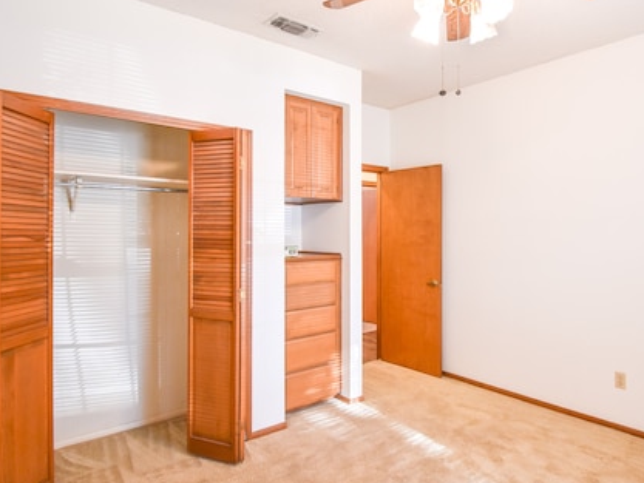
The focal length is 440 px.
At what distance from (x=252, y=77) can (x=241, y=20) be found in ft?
1.17

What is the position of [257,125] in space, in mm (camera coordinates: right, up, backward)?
(-417, 794, -3068)

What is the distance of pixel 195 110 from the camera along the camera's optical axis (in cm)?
288

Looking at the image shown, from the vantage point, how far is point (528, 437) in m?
2.78

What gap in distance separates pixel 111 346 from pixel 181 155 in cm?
142

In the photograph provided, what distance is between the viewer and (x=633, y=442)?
2.61 m

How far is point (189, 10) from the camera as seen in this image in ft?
9.06

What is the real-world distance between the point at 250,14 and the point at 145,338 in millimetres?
2321

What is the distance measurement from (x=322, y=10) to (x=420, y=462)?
2.76m

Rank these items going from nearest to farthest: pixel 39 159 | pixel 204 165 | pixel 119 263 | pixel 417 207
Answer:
pixel 39 159 → pixel 204 165 → pixel 119 263 → pixel 417 207

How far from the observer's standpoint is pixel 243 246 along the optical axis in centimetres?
269

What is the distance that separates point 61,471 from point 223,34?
9.08ft

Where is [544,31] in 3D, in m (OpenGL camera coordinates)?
(1.45, 1.37, -2.63)

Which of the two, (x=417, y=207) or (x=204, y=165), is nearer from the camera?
(x=204, y=165)

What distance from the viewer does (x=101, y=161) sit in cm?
319

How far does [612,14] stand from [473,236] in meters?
1.99

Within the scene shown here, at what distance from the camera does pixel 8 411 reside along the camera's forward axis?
2.20m

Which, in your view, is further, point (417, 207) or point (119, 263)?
point (417, 207)

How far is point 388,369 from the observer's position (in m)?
4.36

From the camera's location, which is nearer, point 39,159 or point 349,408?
point 39,159

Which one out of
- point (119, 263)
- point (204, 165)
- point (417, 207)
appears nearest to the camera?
point (204, 165)

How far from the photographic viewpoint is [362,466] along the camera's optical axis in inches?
101

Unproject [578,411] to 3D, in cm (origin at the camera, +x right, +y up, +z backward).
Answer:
(191, -126, -302)
